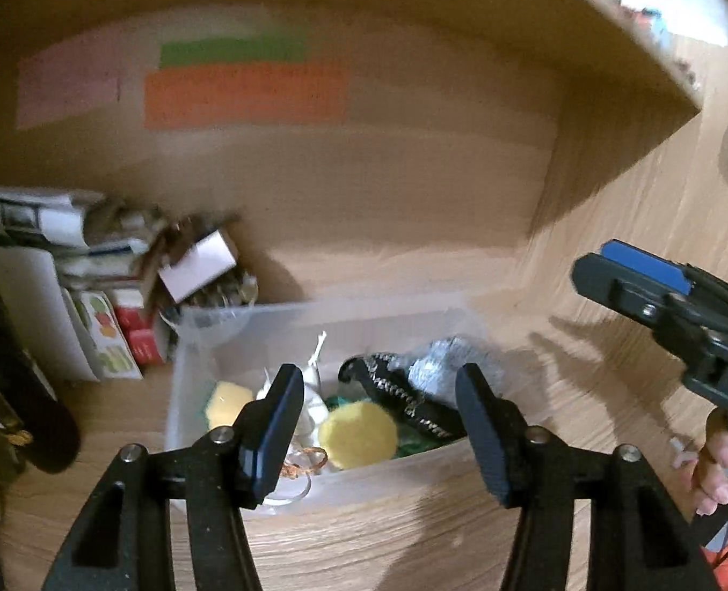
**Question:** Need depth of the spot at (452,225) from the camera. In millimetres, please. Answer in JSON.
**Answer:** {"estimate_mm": 428}

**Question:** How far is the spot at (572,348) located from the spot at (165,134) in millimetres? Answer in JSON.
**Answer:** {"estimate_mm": 543}

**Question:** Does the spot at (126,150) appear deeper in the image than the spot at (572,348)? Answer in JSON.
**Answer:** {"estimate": false}

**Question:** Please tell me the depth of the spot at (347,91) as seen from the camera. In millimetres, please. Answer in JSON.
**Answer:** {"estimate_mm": 288}

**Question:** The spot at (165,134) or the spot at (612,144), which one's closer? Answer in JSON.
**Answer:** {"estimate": "spot at (165,134)"}

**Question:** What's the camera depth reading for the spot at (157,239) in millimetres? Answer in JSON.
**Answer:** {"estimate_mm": 252}

